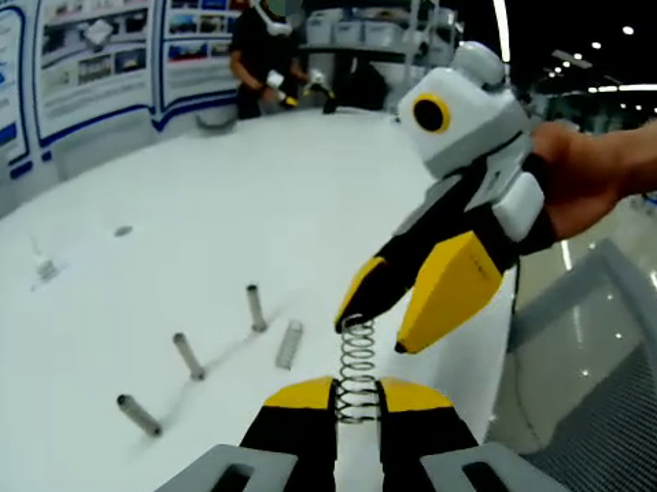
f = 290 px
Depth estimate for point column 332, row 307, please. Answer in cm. Estimated at 32.5 centimetres.
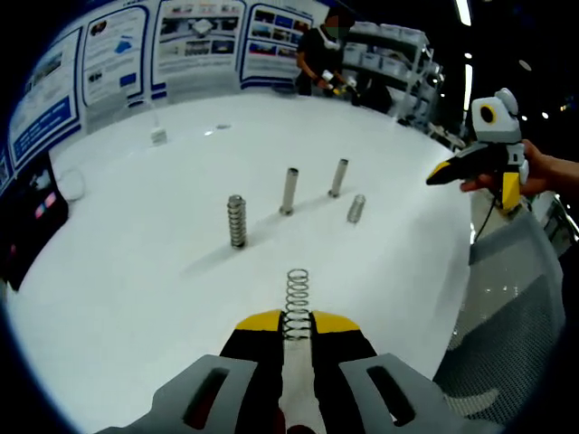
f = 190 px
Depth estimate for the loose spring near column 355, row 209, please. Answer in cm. Estimated at 24.4 centimetres.
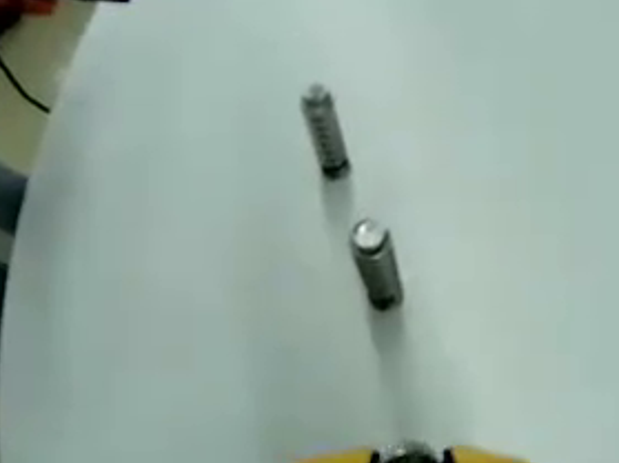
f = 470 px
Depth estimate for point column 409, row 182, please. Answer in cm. Estimated at 23.6 centimetres.
